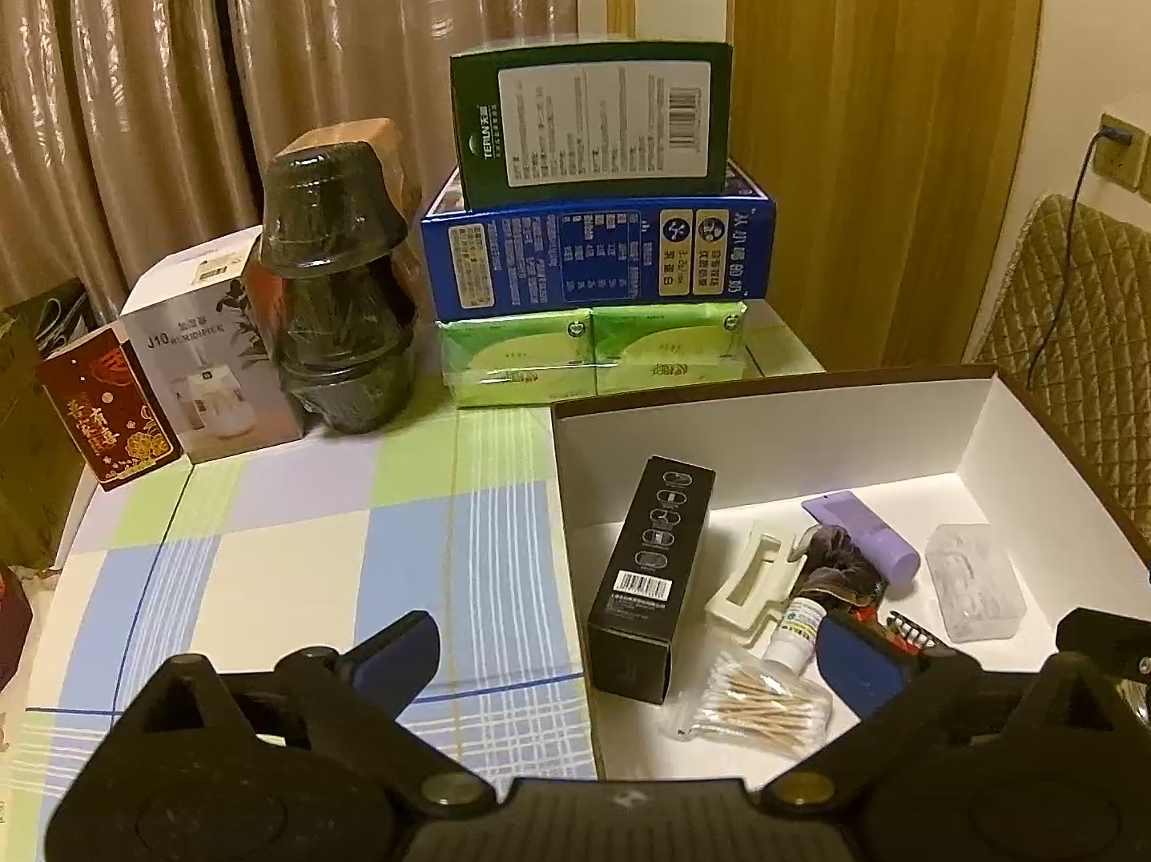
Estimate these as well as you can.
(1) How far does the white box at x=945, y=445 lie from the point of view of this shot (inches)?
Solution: 17 inches.
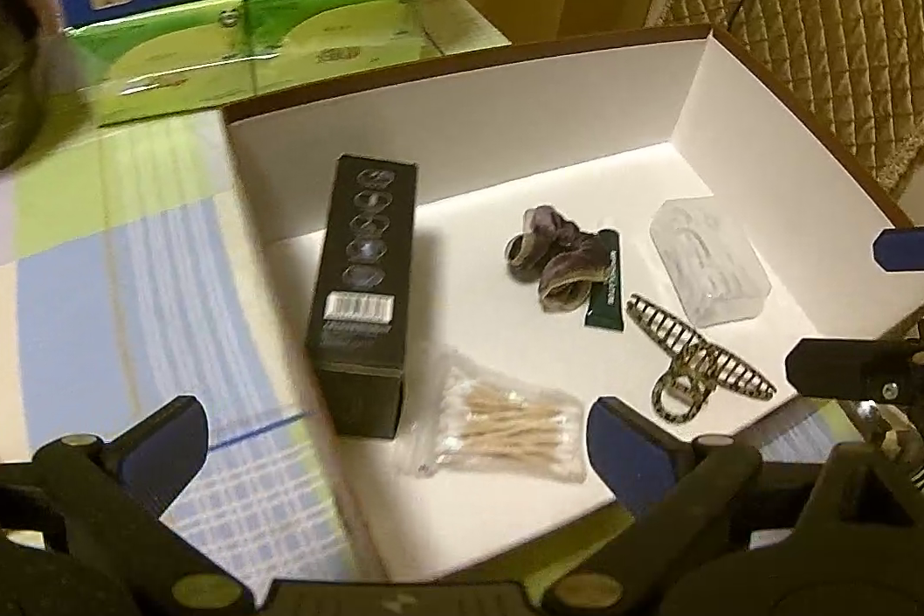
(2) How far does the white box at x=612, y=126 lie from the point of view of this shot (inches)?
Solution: 17 inches.
